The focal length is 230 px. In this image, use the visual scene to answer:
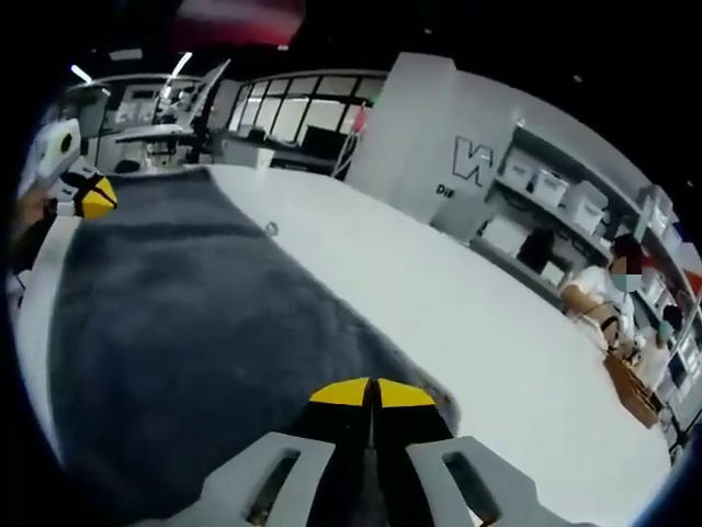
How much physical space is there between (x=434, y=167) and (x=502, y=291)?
2.268 meters

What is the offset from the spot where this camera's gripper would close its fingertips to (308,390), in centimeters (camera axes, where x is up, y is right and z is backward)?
(-2.9, -5.1, -2.5)

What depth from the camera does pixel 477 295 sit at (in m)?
0.456

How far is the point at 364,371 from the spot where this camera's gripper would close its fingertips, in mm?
66

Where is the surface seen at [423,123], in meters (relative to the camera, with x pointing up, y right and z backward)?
(1.745, 0.705, -2.235)

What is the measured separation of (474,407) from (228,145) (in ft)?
10.296

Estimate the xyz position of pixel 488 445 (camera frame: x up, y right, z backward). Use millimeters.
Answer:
(-156, 115, -147)

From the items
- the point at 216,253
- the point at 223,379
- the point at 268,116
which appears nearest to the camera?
the point at 223,379

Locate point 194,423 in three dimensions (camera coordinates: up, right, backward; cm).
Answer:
(-9.1, -10.2, -9.2)

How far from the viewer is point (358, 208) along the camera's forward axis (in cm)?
73.2

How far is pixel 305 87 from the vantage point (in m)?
3.667

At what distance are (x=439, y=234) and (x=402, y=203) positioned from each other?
194.6 centimetres

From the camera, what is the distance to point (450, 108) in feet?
6.781

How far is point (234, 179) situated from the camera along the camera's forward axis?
1.851 ft

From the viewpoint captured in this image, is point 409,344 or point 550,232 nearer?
point 409,344

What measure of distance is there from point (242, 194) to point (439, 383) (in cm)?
53.1

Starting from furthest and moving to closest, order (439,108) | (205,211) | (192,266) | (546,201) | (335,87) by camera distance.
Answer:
1. (335,87)
2. (439,108)
3. (546,201)
4. (205,211)
5. (192,266)

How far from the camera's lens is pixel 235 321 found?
0.179 meters

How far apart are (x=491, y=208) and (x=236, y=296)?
1.738 m

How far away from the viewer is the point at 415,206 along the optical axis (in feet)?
8.627

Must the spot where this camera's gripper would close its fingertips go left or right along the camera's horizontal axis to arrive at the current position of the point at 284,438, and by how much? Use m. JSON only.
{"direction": "left", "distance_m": 0.036}

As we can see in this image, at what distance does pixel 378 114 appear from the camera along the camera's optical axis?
7.982ft

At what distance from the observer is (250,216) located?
0.380m

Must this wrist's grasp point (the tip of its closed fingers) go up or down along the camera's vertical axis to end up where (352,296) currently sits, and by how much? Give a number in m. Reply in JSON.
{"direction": "up", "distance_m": 0.028}

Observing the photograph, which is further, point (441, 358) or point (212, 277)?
point (441, 358)

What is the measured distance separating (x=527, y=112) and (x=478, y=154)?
86.1cm
